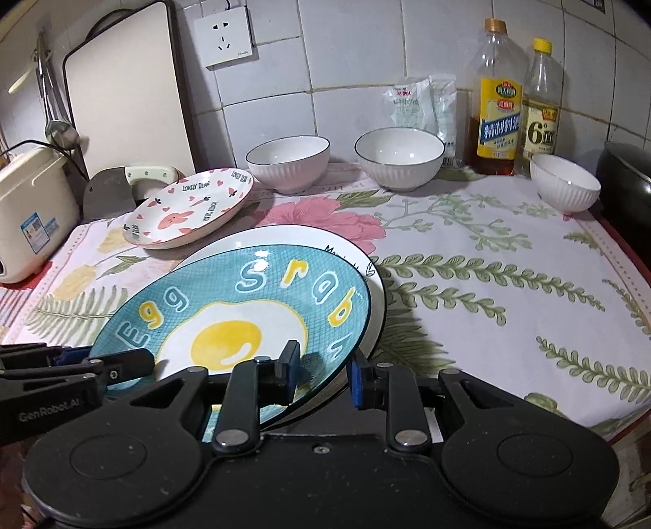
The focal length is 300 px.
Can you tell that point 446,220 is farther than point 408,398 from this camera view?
Yes

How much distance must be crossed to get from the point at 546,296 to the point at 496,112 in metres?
0.290

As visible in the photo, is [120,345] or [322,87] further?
[322,87]

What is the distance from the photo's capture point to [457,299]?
0.241 m

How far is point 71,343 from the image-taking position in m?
0.255

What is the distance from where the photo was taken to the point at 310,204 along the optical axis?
1.252 feet

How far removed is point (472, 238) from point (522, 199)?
0.150m

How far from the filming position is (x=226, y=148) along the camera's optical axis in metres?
0.481

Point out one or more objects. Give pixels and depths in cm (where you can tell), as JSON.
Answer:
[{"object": "white dark-rimmed plate", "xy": [309, 240]}, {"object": "cutting board", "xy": [126, 90], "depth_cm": 35.9}, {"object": "cream rice cooker", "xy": [29, 212]}, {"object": "pink rabbit plate", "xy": [191, 208], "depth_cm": 41.5}]

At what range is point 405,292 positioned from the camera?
10.05 inches

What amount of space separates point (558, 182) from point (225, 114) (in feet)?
1.683

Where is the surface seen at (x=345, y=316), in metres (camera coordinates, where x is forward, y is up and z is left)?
(0.168, -0.019, -0.014)

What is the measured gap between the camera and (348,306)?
17.2 centimetres

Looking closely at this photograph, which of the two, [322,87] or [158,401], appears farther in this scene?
[322,87]

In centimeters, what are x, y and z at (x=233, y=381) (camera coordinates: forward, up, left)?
(8.3, -2.9, 2.5)

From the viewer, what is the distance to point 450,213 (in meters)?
0.336

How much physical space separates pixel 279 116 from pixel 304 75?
0.271 feet

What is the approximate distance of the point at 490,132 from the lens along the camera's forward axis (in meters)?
0.362
